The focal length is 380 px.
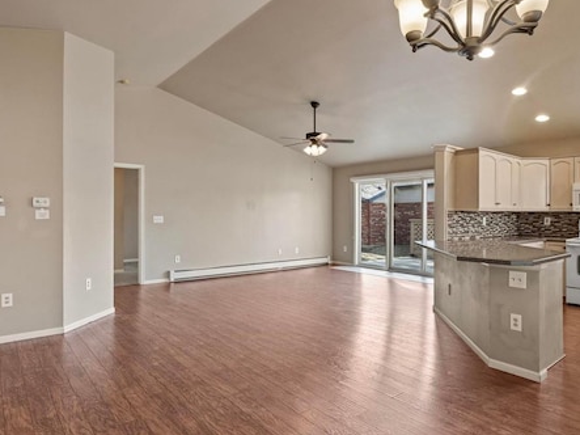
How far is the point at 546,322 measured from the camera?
8.98ft

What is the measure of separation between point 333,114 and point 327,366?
14.6 feet

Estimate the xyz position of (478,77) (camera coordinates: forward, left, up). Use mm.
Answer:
(4488, -2254, 1657)

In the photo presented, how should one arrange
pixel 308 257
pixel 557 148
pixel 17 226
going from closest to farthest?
pixel 17 226, pixel 557 148, pixel 308 257

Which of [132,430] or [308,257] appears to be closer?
[132,430]

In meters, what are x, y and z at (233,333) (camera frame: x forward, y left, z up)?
(3.94, 0.57, -1.20)

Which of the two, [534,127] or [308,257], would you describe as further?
[308,257]

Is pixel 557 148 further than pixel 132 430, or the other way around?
pixel 557 148

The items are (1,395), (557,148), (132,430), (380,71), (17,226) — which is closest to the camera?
(132,430)

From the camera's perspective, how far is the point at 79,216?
4.24 metres

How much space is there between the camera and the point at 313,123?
6.69 meters

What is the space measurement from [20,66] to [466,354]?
484 cm

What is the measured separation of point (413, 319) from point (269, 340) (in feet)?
5.74

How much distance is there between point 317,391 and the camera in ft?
8.40

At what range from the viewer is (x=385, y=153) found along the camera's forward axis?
7876 mm

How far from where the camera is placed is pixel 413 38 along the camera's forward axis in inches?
94.3

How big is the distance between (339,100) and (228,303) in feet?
11.1

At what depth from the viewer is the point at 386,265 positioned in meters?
8.41

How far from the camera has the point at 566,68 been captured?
3.99m

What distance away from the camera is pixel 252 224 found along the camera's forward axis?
26.5 feet

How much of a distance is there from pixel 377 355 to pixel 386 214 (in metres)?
5.57

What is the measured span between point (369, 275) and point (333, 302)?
251cm

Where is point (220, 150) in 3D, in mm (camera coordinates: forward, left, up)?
(7617, 1328, 1303)
